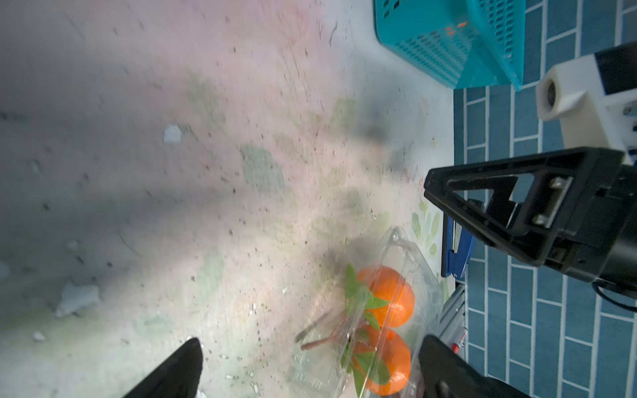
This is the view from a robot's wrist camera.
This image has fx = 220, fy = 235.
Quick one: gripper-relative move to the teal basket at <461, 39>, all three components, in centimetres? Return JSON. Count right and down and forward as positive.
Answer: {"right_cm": 17.2, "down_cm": -13.8, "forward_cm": 24.9}
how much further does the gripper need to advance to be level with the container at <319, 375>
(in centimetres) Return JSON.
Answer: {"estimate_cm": 7.1}
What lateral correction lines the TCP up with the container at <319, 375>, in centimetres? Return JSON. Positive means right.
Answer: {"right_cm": 0.8}
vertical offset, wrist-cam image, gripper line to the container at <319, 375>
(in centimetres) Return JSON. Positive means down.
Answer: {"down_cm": 15.5}
